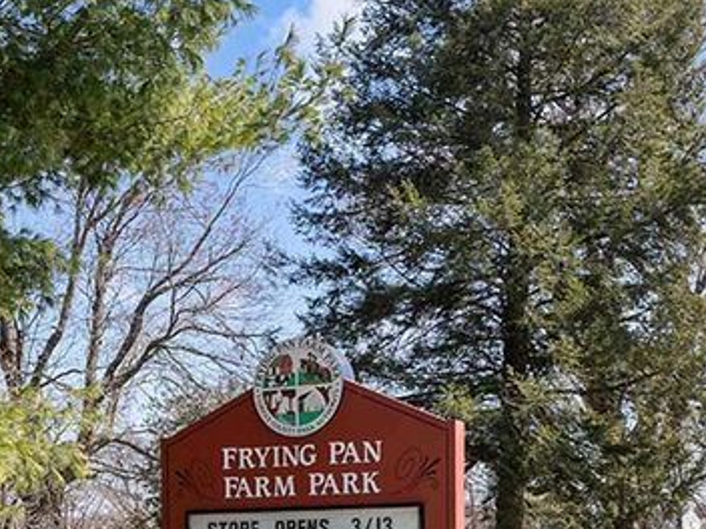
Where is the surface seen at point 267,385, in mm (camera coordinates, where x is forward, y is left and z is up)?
(10530, 744, -1060)

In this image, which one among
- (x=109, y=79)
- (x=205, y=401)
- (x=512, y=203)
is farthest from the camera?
(x=205, y=401)

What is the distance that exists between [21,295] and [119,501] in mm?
18034

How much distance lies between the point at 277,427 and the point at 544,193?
1027 cm

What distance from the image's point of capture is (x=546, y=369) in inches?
834

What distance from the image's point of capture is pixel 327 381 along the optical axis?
407 inches

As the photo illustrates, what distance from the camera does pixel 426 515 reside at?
9845 mm

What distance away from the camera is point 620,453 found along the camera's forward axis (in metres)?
20.1

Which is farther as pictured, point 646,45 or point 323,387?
point 646,45

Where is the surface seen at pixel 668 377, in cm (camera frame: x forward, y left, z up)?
(2003, -520, -187)

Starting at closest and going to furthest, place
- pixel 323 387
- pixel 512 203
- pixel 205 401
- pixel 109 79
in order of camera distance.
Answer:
pixel 109 79, pixel 323 387, pixel 512 203, pixel 205 401

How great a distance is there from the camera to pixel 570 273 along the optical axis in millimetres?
19794

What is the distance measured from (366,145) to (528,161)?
3668 millimetres

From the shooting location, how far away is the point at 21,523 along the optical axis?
22.6 meters

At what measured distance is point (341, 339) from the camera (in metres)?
21.9

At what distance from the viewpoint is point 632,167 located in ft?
69.8

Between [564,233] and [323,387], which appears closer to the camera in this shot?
[323,387]

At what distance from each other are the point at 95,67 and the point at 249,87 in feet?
4.89

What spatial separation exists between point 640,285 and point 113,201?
905 cm

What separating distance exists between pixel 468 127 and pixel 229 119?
12711 millimetres

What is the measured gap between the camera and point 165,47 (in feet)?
26.6

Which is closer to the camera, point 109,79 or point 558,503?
point 109,79

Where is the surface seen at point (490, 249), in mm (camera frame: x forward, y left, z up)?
(19786, -2225, 236)
